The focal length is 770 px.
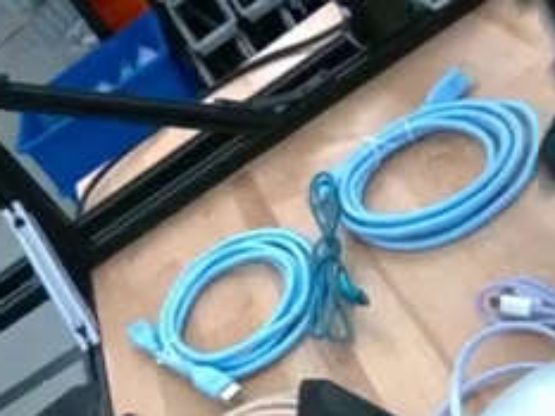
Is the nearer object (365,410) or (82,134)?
(365,410)

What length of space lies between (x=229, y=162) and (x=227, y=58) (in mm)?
1724

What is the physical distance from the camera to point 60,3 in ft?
8.622

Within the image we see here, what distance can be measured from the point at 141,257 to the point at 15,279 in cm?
15.5

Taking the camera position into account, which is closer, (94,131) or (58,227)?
(58,227)

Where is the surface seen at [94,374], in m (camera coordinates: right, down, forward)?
(-0.154, 0.140, 0.624)

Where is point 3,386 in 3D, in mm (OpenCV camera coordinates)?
(-821, 536, 2183)

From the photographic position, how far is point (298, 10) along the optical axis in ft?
7.837

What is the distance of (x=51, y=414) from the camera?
86 millimetres

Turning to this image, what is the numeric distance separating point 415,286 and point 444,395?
9.0 centimetres

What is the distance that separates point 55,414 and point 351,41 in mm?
702

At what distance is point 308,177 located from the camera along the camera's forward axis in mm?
678

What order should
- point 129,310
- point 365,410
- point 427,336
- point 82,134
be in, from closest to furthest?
point 365,410, point 427,336, point 129,310, point 82,134

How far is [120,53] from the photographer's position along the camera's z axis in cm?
256.6

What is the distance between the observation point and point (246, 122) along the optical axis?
0.726 metres

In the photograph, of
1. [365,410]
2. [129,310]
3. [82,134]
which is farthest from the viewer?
[82,134]

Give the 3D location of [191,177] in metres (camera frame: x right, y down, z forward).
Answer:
(-0.084, -0.029, 0.740)

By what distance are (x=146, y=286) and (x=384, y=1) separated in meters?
0.325

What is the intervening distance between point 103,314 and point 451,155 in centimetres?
32.1

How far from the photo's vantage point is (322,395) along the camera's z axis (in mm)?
99

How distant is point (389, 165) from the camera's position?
2.085 ft

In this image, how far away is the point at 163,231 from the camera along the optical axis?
28.73 inches

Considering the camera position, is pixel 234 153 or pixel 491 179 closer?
pixel 491 179
